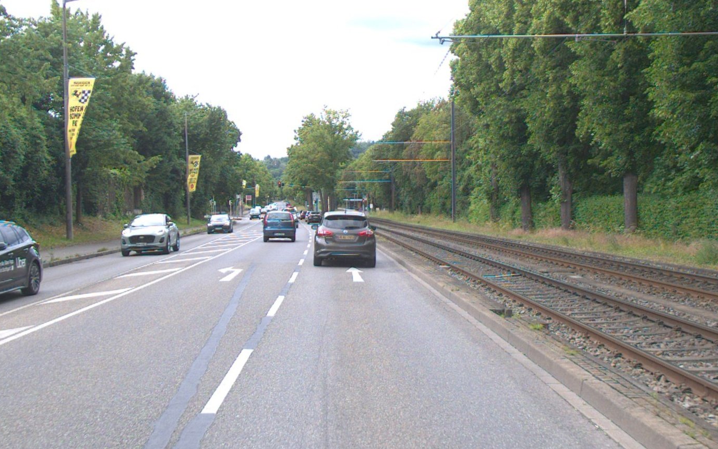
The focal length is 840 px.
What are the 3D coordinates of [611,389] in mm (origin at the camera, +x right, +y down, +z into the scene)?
(2000, 1247, 6696)

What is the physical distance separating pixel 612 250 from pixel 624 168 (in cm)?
472

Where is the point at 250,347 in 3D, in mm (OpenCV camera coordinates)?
(-1202, 1305, 9397)

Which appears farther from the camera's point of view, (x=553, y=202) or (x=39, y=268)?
(x=553, y=202)

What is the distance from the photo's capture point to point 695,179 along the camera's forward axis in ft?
99.0

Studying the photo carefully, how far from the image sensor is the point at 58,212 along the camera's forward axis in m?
46.5

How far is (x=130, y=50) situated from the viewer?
49.8 m

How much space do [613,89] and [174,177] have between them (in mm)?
49001

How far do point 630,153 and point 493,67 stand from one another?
15.4 metres

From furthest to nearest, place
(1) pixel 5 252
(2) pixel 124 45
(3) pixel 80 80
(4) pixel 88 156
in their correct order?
(2) pixel 124 45 → (4) pixel 88 156 → (3) pixel 80 80 → (1) pixel 5 252

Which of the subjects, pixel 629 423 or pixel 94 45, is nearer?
pixel 629 423

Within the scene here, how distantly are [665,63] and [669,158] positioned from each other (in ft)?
22.0

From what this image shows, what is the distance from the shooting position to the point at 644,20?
27.7 metres

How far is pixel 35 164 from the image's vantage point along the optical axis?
3654 cm

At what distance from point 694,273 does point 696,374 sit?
1296 centimetres

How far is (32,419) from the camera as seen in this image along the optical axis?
635 centimetres

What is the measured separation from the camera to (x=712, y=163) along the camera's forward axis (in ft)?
87.6

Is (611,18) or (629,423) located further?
(611,18)

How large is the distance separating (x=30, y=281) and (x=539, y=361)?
11.2 meters

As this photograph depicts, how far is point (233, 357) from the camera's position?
28.7 ft

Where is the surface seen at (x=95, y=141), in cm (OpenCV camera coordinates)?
(-1319, -395, 4207)

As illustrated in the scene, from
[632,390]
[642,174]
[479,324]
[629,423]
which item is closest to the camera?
[629,423]

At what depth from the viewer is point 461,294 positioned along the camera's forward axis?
47.6ft
